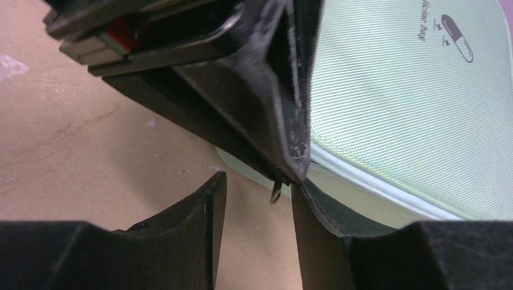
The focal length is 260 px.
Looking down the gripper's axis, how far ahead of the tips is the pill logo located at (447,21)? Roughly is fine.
Looks like 0.11 meters.

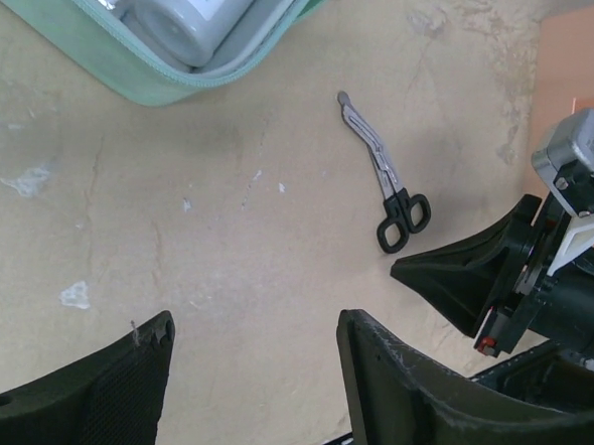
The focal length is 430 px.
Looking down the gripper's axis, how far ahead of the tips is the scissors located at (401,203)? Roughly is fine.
Looks like 0.20 meters.

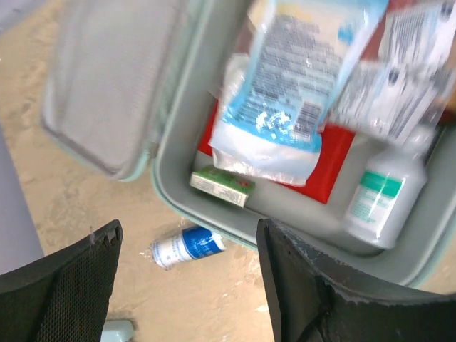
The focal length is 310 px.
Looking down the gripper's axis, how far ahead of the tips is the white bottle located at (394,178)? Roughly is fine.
Looks like 0.07 meters.

